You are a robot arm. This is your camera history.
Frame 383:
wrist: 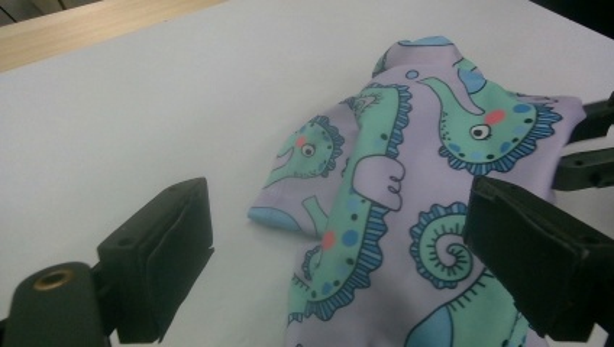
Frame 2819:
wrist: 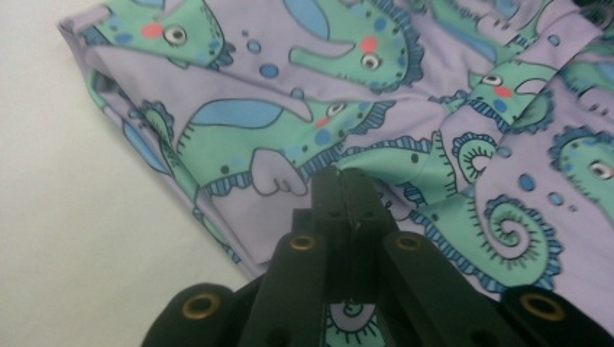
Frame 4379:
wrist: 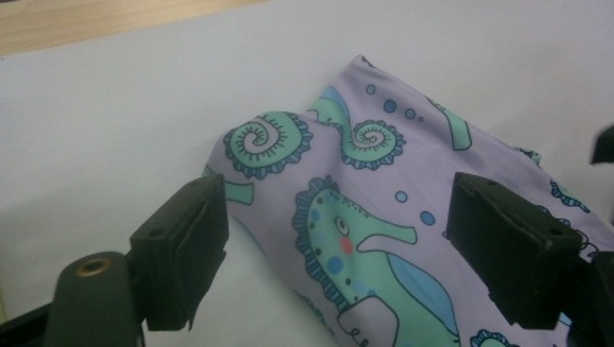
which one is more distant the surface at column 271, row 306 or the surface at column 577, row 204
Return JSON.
{"value": "surface at column 577, row 204"}

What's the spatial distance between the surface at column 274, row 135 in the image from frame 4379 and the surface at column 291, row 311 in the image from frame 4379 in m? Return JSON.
{"value_m": 0.081}

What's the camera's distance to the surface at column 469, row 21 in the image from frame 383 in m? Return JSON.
{"value_m": 0.360}

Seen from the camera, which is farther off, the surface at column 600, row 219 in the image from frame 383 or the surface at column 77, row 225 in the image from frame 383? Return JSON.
{"value": "surface at column 600, row 219 in the image from frame 383"}

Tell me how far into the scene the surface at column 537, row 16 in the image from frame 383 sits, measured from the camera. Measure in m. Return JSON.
{"value_m": 0.385}

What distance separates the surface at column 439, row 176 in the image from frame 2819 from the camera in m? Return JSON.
{"value_m": 0.099}

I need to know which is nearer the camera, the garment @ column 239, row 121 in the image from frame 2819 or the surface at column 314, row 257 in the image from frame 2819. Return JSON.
{"value": "surface at column 314, row 257 in the image from frame 2819"}

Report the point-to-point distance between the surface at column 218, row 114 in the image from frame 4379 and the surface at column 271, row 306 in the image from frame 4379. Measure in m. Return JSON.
{"value_m": 0.118}

